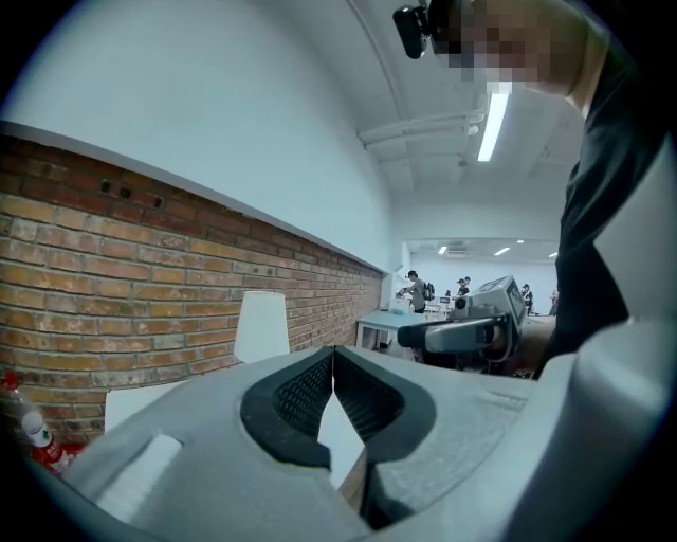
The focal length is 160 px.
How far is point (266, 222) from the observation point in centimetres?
74.9

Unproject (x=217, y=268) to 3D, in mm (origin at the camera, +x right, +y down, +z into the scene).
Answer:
(-476, -3, 547)

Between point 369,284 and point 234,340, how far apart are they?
1927mm

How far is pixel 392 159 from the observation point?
2144 millimetres

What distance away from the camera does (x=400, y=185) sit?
2838 mm

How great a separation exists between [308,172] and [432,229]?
2738 millimetres

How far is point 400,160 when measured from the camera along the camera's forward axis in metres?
2.093

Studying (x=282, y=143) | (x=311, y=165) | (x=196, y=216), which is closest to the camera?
(x=196, y=216)

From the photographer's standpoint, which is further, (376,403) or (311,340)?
(311,340)

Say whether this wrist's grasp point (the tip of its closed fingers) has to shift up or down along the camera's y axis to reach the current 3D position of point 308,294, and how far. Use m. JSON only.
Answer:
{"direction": "down", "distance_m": 0.121}

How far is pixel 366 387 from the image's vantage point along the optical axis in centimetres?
7.3

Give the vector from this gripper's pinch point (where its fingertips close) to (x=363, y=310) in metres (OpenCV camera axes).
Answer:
(0.338, 0.501, 1.963)

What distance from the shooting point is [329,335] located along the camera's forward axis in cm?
131.0

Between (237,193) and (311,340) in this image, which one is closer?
(237,193)

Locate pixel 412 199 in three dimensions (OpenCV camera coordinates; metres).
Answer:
(1.538, -1.440, 2.968)

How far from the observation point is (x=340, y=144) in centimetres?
111.7

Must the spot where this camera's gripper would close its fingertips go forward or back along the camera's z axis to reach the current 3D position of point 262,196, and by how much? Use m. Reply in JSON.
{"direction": "forward", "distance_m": 0.458}

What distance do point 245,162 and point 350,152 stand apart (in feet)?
3.831

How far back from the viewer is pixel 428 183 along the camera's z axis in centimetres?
280.9

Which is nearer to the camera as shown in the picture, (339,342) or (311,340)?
(311,340)

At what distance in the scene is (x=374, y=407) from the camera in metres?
0.065

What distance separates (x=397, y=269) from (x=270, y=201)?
2778 mm

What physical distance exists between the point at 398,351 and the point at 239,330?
2.941 m

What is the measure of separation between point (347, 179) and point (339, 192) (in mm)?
240

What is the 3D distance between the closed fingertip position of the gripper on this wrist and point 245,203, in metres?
0.599

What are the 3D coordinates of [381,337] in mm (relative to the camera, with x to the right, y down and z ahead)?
(828, 1284, 2821)

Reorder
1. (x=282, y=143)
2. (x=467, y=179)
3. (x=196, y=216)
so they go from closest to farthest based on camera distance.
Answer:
1. (x=196, y=216)
2. (x=282, y=143)
3. (x=467, y=179)
